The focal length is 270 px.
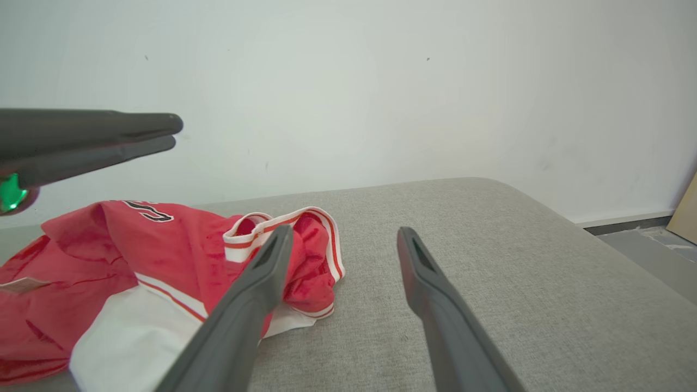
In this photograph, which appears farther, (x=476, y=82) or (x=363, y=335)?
(x=476, y=82)

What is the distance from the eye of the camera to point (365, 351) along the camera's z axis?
0.195 metres

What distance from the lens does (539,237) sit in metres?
0.313

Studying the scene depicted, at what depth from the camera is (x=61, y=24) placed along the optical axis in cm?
46.9

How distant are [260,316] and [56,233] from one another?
0.275 m

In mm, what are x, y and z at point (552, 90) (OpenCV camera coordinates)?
(478, -297, 612)

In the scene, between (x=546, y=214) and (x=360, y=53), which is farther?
(x=360, y=53)

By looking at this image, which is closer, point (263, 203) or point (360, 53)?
point (263, 203)

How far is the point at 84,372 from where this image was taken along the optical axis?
0.510 feet

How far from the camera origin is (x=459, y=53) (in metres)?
0.561

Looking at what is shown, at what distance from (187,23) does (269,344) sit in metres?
0.599

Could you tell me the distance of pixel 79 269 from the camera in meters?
0.234

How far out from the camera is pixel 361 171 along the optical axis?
25.66 inches

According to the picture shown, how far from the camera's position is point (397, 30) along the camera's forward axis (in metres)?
0.532

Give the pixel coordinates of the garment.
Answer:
[108, 245]

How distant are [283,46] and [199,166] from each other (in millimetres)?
319

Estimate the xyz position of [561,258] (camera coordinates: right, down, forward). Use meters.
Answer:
(0.226, 0.044, 0.278)

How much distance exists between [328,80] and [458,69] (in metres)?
0.281
